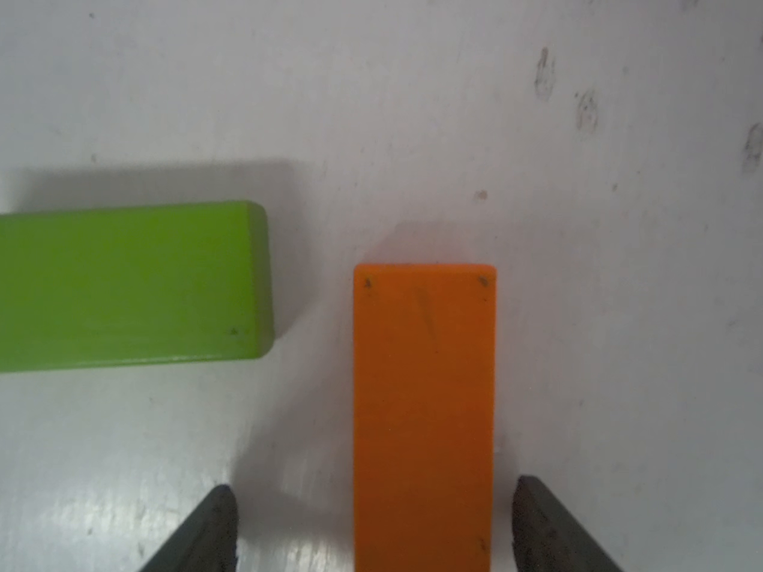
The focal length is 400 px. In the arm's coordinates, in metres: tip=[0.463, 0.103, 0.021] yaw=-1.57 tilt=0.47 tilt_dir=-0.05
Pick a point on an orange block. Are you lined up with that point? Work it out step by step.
Orange block: at (425, 433)
Where the gripper would land: (361, 505)
Gap right in the image ≈ 0.011 m
Gap up in the image ≈ 0.022 m
Image right, in the arm's axes = (cos(yaw), sin(yaw)) = (cos(-1.57), sin(-1.57)) = (0.001, -1.000)
Image up, in the arm's axes = (-sin(yaw), cos(yaw)) = (1.000, 0.001)
Move = gap right · image right + gap up · image up = 0.011 · (0.001, -1.000) + 0.022 · (1.000, 0.001) = (0.022, -0.011) m
Goal = tip + move = (0.463, 0.103) + (0.022, -0.011) = (0.485, 0.092) m
Distance to move = √(0.022² + (-0.011)²) = 0.025 m
Lined up (within 0.02 m)? 0.025 ≥ 0.02, so no
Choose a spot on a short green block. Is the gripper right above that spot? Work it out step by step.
Short green block: at (108, 286)
Where the gripper would land: (361, 505)
Gap right in the image ≈ -0.051 m
Gap up in the image ≈ 0.048 m
Image right, in the arm's axes = (cos(yaw), sin(yaw)) = (cos(-1.57), sin(-1.57)) = (0.001, -1.000)
Image up, in the arm's axes = (-sin(yaw), cos(yaw)) = (1.000, 0.001)
Move = gap right · image right + gap up · image up = -0.051 · (0.001, -1.000) + 0.048 · (1.000, 0.001) = (0.048, 0.051) m
Goal = tip + move = (0.463, 0.103) + (0.048, 0.051) = (0.511, 0.154) m
Distance to move = √(0.048² + 0.051²) = 0.070 m
Lined up (within 0.02 m)? 0.070 ≥ 0.02, so no
